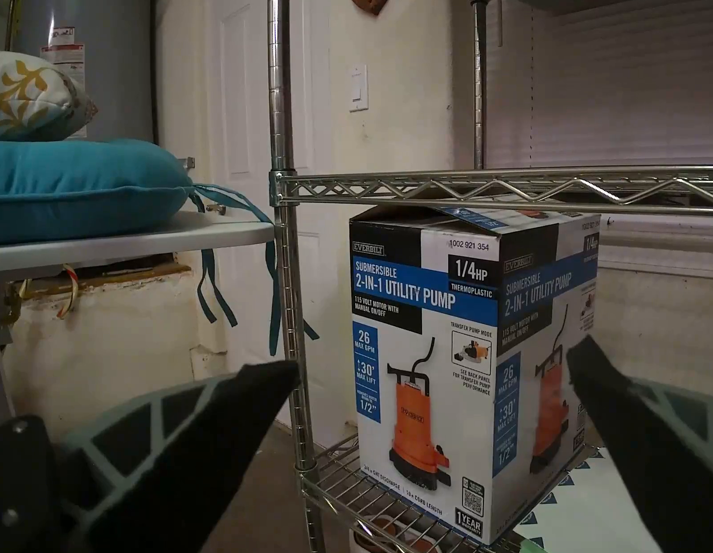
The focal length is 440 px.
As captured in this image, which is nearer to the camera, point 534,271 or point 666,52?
point 534,271

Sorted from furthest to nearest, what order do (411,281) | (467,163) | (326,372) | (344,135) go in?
(326,372) → (344,135) → (467,163) → (411,281)

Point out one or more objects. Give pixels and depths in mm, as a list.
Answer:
- pump box (424, 345): 440 mm

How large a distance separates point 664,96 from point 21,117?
0.92 m

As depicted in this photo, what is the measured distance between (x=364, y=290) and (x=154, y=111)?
2.11 m

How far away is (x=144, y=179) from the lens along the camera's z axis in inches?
16.38

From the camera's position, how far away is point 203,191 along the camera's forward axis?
1.644ft

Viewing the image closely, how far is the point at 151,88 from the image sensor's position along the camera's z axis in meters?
2.11

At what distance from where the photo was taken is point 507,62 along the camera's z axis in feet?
2.87

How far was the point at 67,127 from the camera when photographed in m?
0.44

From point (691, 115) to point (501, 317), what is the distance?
23.79 inches

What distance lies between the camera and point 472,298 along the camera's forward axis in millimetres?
382

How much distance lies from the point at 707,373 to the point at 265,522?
1227mm

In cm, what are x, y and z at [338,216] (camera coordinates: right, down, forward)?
(-5.9, -17.2, 126.7)

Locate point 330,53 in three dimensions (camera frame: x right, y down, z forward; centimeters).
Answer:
(-8.3, -61.0, 116.1)

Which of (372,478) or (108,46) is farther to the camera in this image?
(108,46)

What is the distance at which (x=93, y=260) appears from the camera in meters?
0.40

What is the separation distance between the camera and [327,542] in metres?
1.19
